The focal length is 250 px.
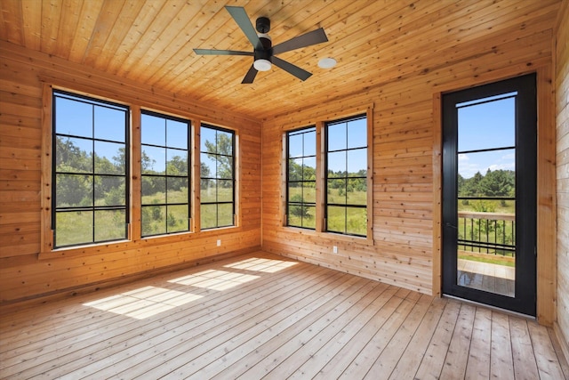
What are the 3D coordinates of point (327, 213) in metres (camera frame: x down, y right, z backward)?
(0.41, 0.76, -4.34)

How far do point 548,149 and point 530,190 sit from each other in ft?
1.36

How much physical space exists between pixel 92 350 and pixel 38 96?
2831 millimetres

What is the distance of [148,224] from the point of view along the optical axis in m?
3.76

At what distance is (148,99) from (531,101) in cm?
474

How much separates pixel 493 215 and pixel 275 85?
10.5 feet

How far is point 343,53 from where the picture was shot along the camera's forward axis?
2.78 m

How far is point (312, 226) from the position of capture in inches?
179

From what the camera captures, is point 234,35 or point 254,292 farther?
point 254,292

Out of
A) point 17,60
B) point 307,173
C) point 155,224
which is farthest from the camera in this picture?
point 307,173

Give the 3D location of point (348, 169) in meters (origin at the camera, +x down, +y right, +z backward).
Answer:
(-0.34, 1.06, -4.04)

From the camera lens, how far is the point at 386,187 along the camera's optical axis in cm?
349

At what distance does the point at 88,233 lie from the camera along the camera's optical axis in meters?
3.24

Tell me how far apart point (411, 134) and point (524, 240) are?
1648 millimetres

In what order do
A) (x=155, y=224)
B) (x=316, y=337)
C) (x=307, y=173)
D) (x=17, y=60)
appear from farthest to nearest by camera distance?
(x=307, y=173) > (x=155, y=224) > (x=17, y=60) > (x=316, y=337)

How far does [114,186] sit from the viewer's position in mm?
3469

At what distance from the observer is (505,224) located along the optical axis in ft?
8.71

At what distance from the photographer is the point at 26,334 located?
7.34 ft

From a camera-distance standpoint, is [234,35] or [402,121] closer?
[234,35]

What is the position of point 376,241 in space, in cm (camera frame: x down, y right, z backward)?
(75, 134, -358)

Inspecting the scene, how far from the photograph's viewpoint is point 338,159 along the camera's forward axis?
4.18 meters

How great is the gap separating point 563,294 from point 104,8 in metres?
4.63

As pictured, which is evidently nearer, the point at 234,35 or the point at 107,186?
the point at 234,35
